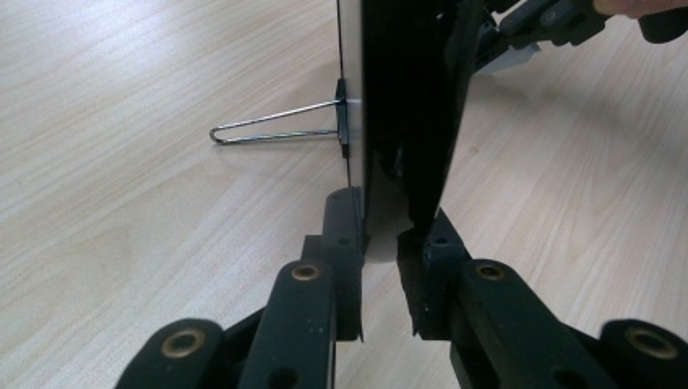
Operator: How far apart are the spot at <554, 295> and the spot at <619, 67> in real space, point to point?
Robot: I'd say 9.1 in.
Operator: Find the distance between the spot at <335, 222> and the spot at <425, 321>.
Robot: Estimated: 1.2 in.
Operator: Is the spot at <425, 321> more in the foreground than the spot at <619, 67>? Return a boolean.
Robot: true
